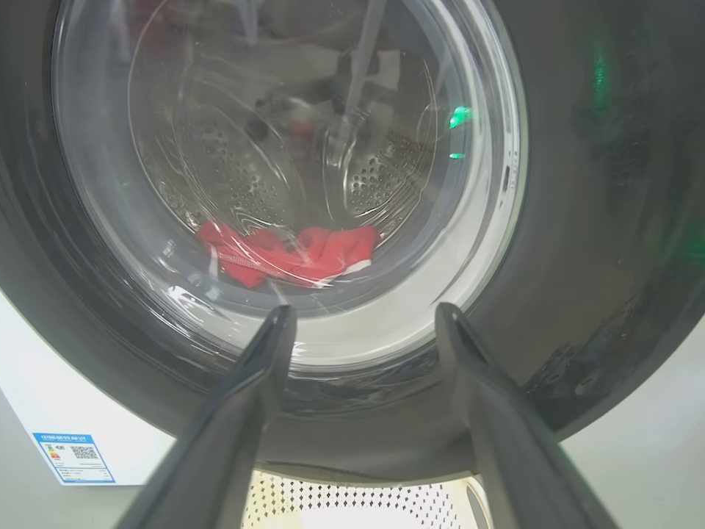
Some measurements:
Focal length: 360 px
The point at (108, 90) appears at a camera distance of 27.5 cm.
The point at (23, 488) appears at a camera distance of 47.4 cm.
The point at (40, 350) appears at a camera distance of 34.8 cm.
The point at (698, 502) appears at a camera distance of 53.2 cm.
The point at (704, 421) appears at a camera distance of 68.9 cm.
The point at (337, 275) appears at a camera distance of 36.4 cm.
